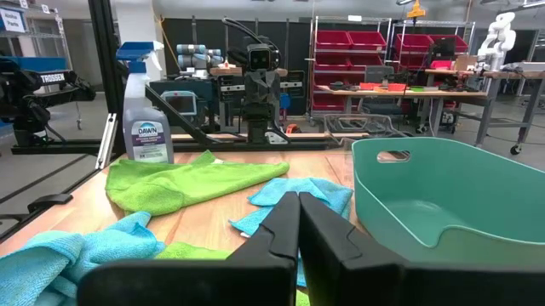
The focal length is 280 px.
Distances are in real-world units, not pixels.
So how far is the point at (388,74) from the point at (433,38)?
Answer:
It's about 51.0 inches.
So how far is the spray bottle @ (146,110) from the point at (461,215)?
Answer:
It's about 23.6 inches.
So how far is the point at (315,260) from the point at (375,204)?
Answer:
It's about 11.8 inches.
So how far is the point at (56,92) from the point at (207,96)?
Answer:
It's about 68.3 inches.
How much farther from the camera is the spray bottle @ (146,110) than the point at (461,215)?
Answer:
5.7 inches.
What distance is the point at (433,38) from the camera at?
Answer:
I'd estimate 156.5 inches.
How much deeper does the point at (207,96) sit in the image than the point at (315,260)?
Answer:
It's 93.6 inches deeper.
